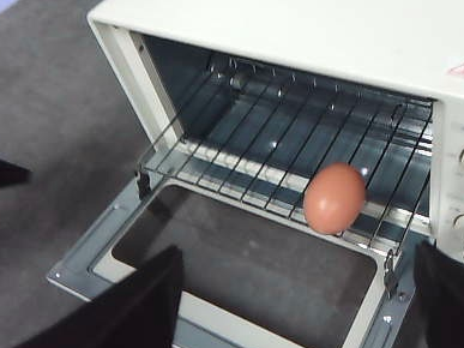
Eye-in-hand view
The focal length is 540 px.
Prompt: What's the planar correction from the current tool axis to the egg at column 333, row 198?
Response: 1.1 in right, 4.9 in down.

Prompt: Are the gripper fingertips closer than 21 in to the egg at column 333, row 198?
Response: Yes.

